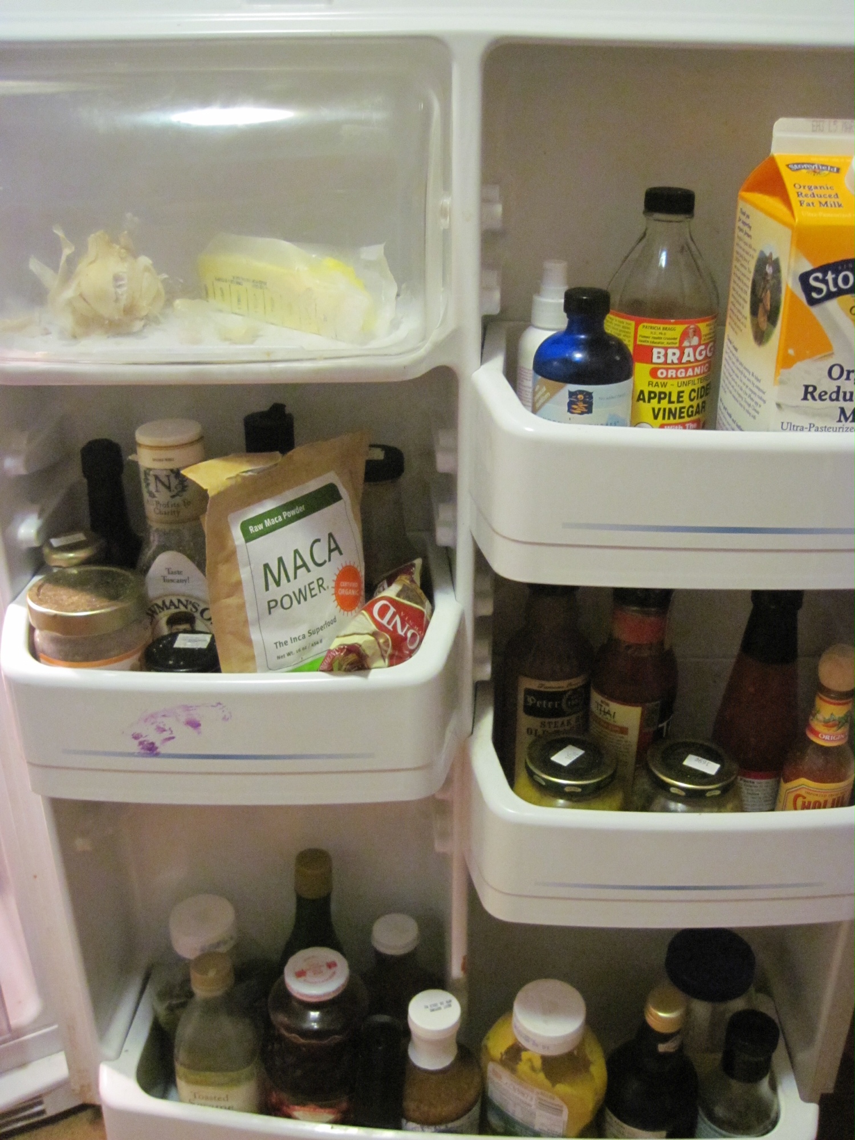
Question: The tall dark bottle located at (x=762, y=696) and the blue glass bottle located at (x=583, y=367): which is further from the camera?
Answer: The tall dark bottle.

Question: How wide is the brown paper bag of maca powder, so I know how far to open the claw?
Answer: Roughly 10.4 cm.

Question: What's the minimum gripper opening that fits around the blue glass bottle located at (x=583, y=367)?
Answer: Roughly 5.9 cm.

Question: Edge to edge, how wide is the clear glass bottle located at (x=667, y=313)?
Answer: Roughly 6.9 cm.

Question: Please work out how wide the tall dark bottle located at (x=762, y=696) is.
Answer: Roughly 5.1 cm.

